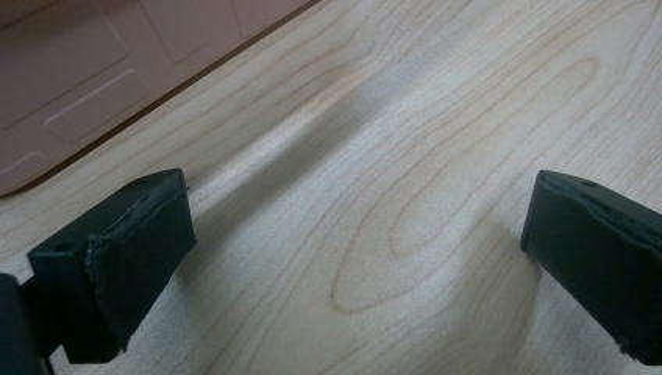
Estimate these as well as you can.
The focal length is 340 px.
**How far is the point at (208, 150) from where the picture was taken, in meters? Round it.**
Roughly 0.10 meters.

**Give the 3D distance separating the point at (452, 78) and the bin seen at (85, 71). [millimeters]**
Best guess: 109 millimeters.

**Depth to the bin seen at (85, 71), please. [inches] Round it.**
Roughly 3 inches.

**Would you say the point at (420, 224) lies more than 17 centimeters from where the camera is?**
Nope.

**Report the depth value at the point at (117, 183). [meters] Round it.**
I'd say 0.10 meters.

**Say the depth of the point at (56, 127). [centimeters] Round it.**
9 centimeters or so.

